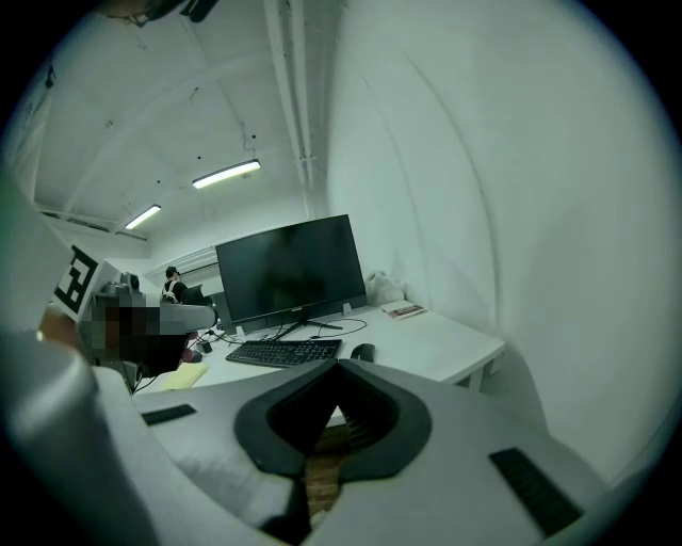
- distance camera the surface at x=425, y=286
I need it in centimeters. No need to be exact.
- 62 cm.
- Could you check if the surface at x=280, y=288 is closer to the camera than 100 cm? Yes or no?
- Yes.
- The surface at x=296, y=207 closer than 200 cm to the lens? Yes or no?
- No.
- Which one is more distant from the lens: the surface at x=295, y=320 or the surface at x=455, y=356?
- The surface at x=295, y=320.
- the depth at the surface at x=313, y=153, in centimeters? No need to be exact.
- 223 cm.
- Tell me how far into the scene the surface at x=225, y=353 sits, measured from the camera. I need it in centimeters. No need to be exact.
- 55 cm.
